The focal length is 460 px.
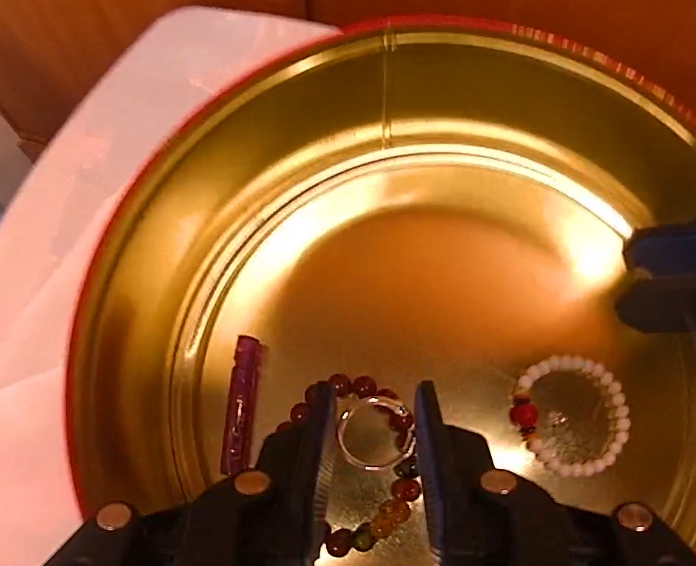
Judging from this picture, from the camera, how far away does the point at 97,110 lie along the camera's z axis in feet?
0.844

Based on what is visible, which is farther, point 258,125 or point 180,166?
point 258,125

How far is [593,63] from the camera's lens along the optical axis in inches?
6.02

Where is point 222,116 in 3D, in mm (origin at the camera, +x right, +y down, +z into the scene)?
(-46, -60, 153)

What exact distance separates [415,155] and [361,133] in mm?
30

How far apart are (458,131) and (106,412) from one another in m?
0.199

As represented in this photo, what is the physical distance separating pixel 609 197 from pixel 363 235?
0.131 metres

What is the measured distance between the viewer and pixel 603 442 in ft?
0.556

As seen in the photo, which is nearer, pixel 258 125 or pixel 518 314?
pixel 258 125

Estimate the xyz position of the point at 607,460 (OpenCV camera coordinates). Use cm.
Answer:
(11.4, 7.9, 16.6)

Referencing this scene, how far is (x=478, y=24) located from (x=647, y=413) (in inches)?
7.52

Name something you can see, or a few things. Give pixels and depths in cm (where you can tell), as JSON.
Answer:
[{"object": "round gold tin", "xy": [526, 112], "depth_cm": 19.8}, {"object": "white bead bracelet", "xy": [582, 427]}, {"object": "purple clip", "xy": [242, 401], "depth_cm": 17.9}, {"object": "white table", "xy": [8, 319], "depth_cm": 20.6}, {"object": "silver ring", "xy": [375, 430]}, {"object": "brown bead bracelet", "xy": [390, 512]}]

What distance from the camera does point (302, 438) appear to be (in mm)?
96

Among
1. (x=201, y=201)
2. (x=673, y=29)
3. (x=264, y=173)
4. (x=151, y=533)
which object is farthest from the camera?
(x=673, y=29)

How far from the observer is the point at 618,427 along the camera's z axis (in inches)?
6.68

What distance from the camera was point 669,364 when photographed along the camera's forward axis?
18.2 centimetres

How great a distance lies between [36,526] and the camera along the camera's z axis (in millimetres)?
166

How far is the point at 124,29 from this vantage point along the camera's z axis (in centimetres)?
38.6
